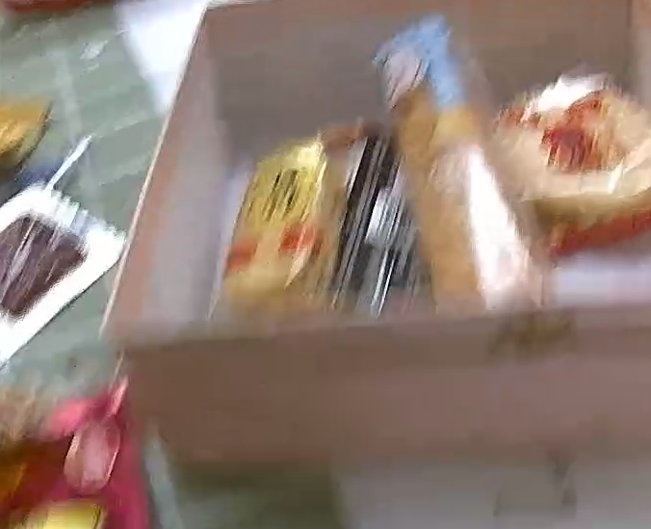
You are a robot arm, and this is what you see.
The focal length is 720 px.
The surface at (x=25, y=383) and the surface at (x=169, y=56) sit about 25 centimetres from each other.
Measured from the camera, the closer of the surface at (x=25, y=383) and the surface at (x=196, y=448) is the surface at (x=196, y=448).
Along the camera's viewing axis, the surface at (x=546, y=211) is 25 centimetres out.
